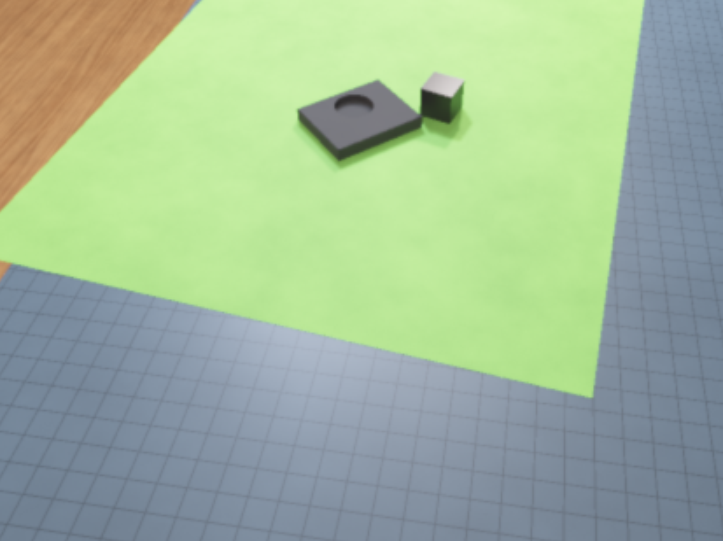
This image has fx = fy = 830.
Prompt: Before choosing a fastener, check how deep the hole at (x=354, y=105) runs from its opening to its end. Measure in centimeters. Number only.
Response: 0.6

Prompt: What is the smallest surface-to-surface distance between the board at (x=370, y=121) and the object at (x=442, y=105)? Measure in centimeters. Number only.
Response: 0.7

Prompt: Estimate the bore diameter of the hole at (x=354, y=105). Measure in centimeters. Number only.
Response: 2.9

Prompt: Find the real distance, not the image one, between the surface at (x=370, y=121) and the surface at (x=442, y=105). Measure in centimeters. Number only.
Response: 5.4

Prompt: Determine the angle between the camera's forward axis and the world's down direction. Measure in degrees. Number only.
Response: 43

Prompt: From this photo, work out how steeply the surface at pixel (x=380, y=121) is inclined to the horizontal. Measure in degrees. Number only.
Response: 0

